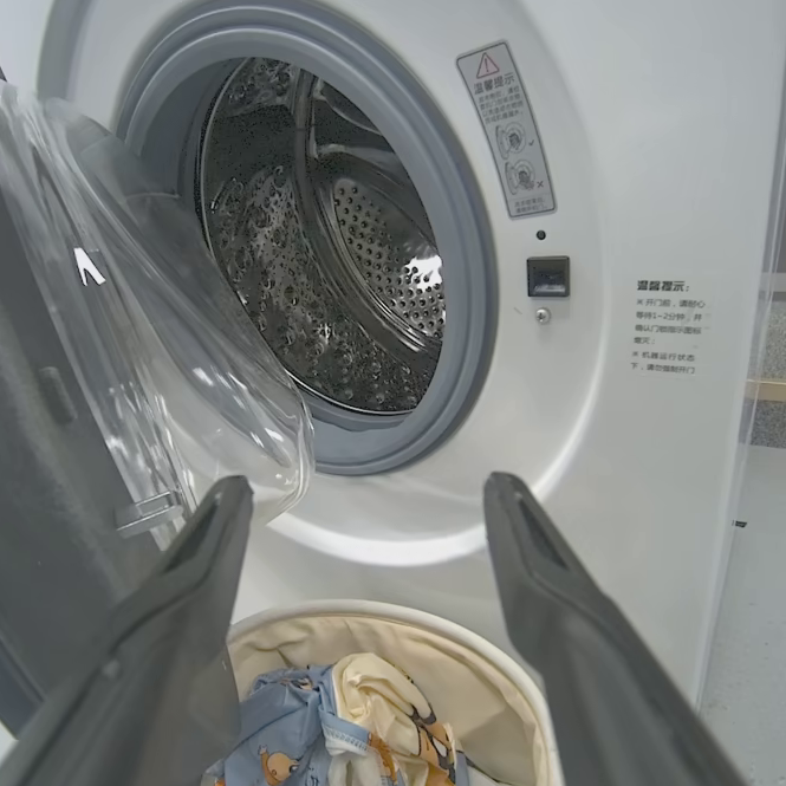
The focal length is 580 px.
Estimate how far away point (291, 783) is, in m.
0.356
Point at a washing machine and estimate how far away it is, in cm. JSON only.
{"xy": [468, 162], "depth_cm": 31.1}
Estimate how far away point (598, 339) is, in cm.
31.0
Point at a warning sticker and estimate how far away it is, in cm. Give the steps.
Pixel: (489, 70)
Edges: (481, 49), (538, 213)
Size in the image = √((538 - 481)² + (213 - 49)²) = 174 px
True size ≈ 8.3 cm
Distance = focal length · true size / size in the image = 580 · 8.3 / 174 = 27.7 cm
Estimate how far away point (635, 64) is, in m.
0.236
